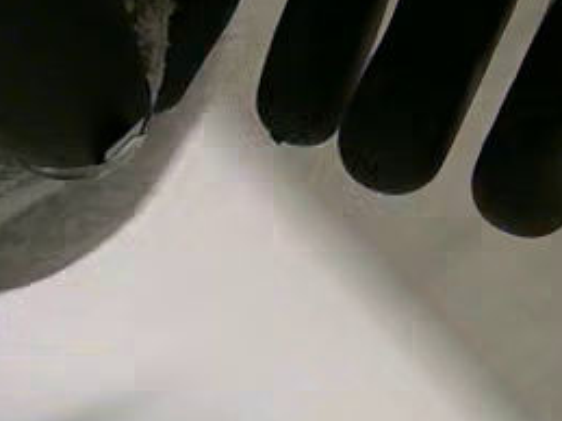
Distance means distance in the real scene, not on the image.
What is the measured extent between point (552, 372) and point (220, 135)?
11.72 inches

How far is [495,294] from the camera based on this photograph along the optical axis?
0.619 m

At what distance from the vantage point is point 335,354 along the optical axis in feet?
1.688

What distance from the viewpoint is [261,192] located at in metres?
0.628

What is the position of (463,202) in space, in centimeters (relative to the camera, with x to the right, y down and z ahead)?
(13.2, -0.5, 62.4)

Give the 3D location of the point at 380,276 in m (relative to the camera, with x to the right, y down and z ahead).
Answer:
(0.075, 0.050, 0.651)

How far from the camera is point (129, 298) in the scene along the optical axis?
0.423 metres

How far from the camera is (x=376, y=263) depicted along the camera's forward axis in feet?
2.162

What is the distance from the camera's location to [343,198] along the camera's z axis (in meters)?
0.668

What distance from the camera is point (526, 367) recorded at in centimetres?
61.3

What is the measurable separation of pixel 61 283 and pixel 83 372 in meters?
0.052

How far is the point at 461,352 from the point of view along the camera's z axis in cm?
63.4

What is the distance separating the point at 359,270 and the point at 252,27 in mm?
216

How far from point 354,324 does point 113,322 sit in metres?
0.207

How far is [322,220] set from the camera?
2.171 ft

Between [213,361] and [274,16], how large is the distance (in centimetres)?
34.2

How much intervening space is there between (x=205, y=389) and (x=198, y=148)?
241 mm

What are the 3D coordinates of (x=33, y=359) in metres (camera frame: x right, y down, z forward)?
(-0.102, 0.061, 0.349)
